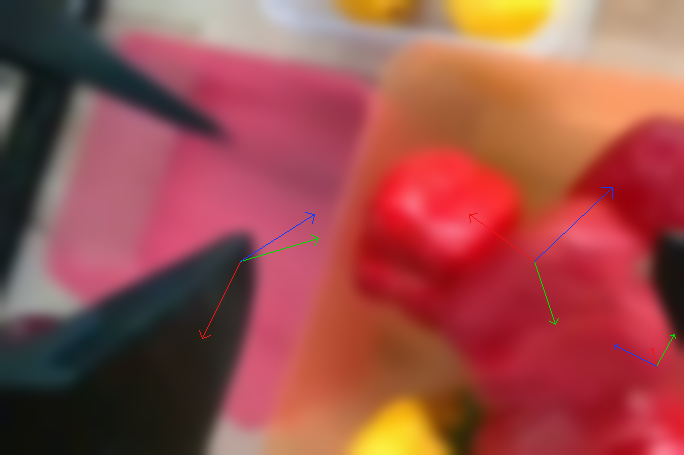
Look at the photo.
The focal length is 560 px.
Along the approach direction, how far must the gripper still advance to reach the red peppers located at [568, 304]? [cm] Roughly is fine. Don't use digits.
six centimetres
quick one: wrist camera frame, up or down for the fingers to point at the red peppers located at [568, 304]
down
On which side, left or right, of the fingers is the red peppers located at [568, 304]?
right
